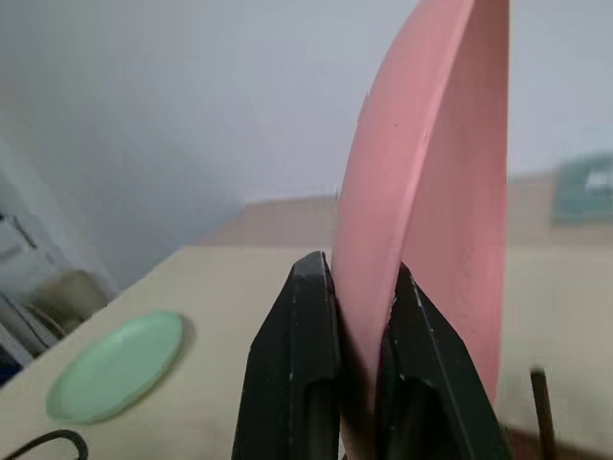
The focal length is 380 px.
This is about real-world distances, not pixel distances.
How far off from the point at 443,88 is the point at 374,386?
0.162 ft

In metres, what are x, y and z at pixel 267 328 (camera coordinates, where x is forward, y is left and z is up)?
(0.065, 0.006, -0.017)

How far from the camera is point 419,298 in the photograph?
0.222 feet

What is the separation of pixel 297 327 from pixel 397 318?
0.02 meters

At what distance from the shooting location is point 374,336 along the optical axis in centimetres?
6.2

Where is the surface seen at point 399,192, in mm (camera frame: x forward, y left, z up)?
(60, -16, 6)

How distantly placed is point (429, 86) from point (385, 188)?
0.058 feet

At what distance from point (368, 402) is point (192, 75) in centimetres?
88.1

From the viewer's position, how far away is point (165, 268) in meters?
0.81

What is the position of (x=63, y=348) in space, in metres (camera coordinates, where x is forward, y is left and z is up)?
(0.662, 0.421, -0.210)

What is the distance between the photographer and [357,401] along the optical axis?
2.50 inches

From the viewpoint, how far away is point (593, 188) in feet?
1.59

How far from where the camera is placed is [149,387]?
0.46 meters

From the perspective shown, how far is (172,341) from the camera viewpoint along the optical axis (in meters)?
0.53

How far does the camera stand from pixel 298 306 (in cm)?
6.6

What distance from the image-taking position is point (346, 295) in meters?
0.07
